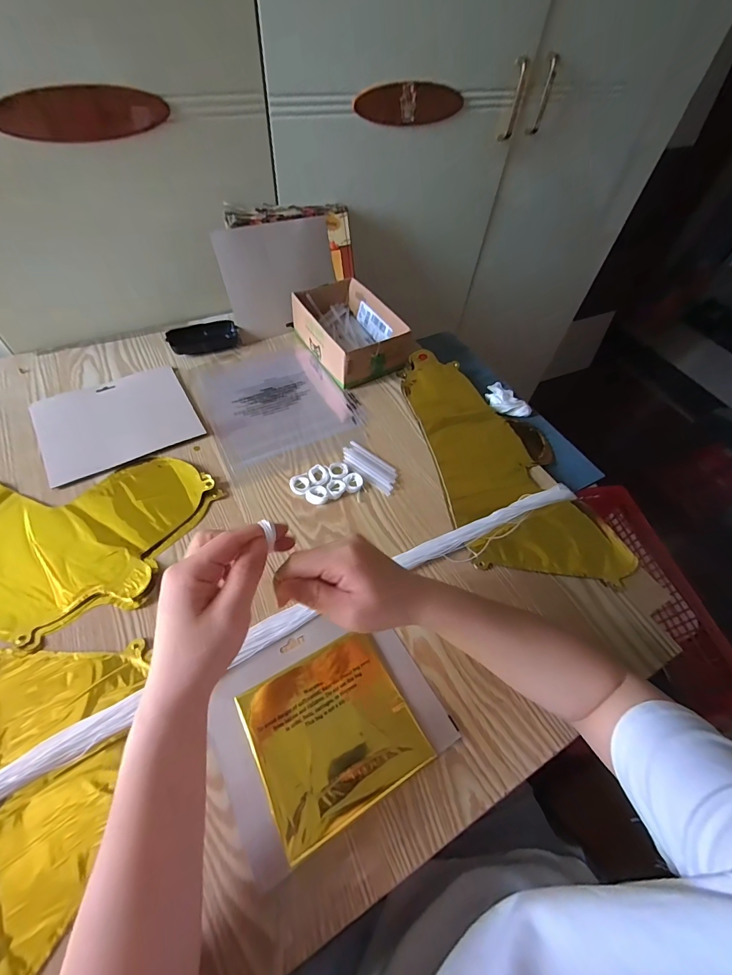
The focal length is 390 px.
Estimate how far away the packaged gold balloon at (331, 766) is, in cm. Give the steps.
Edges: (239, 838), (430, 686)
Real size: about 22.5 cm
Size in pixels = sqrt((430 - 239)^2 + (838 - 686)^2) = 244 px
Depth = focal length * real size / size in pixels = 390 * 22.5 / 244 = 36.0 cm
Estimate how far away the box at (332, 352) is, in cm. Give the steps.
Edges: (316, 287), (388, 374)
Real size: about 18.9 cm
Size in pixels = sqrt((388 - 316)^2 + (374 - 287)^2) = 113 px
Depth = focal length * real size / size in pixels = 390 * 18.9 / 113 = 65.2 cm
